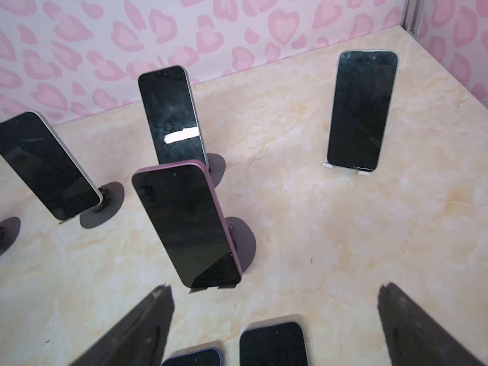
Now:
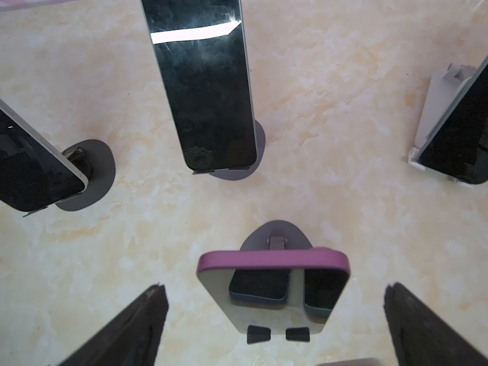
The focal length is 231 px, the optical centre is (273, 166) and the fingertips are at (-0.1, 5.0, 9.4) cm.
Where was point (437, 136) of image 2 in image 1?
[329, 139]
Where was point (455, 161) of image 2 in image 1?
[346, 155]
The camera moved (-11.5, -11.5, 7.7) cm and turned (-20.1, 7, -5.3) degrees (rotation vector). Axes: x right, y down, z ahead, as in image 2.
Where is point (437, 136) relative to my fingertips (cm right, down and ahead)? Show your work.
Same point in image 1: (329, 139)
Lens distortion: small
With the camera's turn undone = (329, 139) rotated by (20.1, -7, 5.3) degrees = (310, 56)
Shift in x = 310 - 437 = -127 px
Pixels from centre = 310 - 273 = 37 px
Depth = (focal length * move right - pixels from centre * move ahead) / shift = (231 * (-11.5) - 37 * 7.7) / (-127) = (-2656.5 - 284.9) / (-127) = -2941.4 / (-127) = 23.2 cm
Right of the camera = (x - centre x) * depth / focal length = (437 - 273) * 23.2 / 231 = 16.5 cm
Down from the camera = (y - centre y) * depth / focal length = (136 - 166) * 23.2 / 231 = -3.0 cm
From the fingertips = (right, down, depth) - fingertips = (16.5, -3.0, 23.2) - (-0.1, 5.0, 9.4) = (16.6, -8.0, 13.8) cm
Is that point where the fingertips would close? no
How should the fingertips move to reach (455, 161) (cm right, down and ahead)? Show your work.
Same point in image 1: (346, 155)
Lens distortion: small
With the camera's turn undone = (346, 155) rotated by (20.1, -7, 5.3) degrees = (325, 77)
Shift in x = 325 - 455 = -130 px
Pixels from centre = 325 - 273 = 52 px
Depth = (focal length * move right - pixels from centre * move ahead) / shift = (231 * (-11.5) - 52 * 7.7) / (-130) = (-2656.5 - 400.4) / (-130) = -3056.9 / (-130) = 23.5 cm
Right of the camera = (x - centre x) * depth / focal length = (455 - 273) * 23.5 / 231 = 18.5 cm
Down from the camera = (y - centre y) * depth / focal length = (161 - 166) * 23.5 / 231 = -0.5 cm
From the fingertips = (right, down, depth) - fingertips = (18.5, -0.5, 23.5) - (-0.1, 5.0, 9.4) = (18.6, -5.5, 14.1) cm
Is that point where the fingertips would close? no
